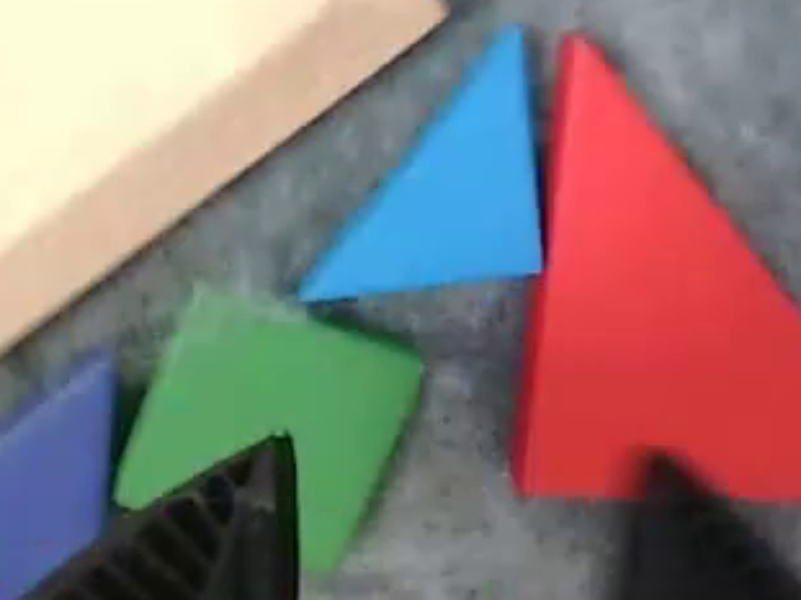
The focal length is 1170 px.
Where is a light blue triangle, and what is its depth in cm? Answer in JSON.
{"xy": [452, 215], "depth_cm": 16.1}
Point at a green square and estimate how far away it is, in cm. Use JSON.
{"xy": [251, 369], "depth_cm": 16.4}
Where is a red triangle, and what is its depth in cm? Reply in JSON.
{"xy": [670, 343], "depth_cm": 17.2}
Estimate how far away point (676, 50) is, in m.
0.166
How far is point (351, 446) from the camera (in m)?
0.169
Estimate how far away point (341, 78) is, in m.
0.155
